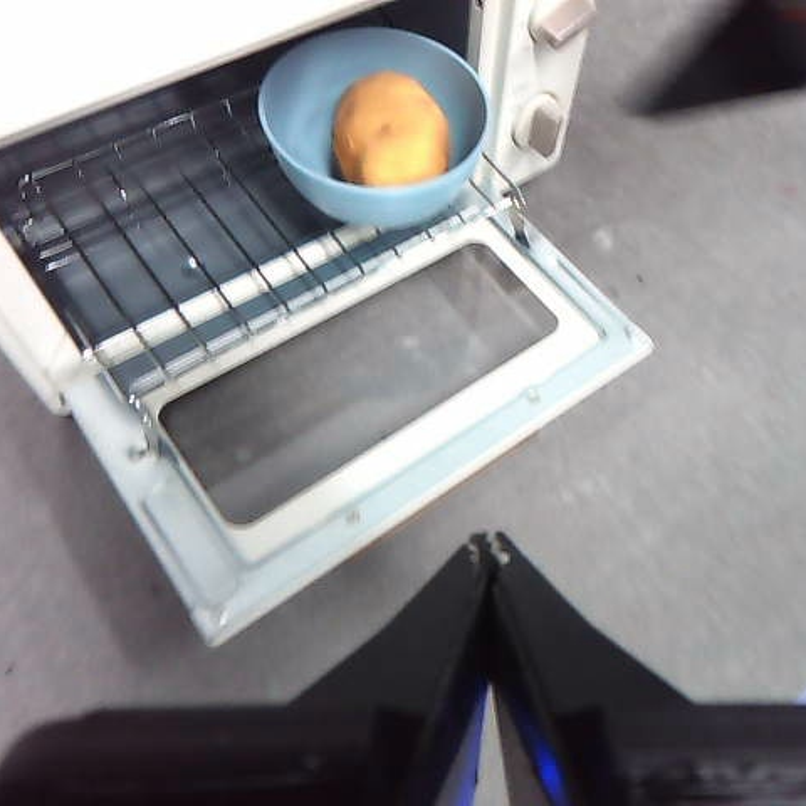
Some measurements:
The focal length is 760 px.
Operator: What is the forward (approach-axis) distance from the jaw tips to the blue bowl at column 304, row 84? Give it in mm. No need to be exact.
Robot: 350 millimetres
Operator: What forward advance puts the fingertips level with the cream-white Toshiba oven? Give it in mm. No need to be exact.
Robot: 348 millimetres
Operator: How much do the fingers need to go left or right to get in line with the blue bowl? Give it in mm. No need to be exact.
Robot: Left: 101 millimetres
Operator: In the left-right direction, how far is the cream-white Toshiba oven from the fingers? Give it in mm. No need to be exact.
Robot: Left: 129 millimetres
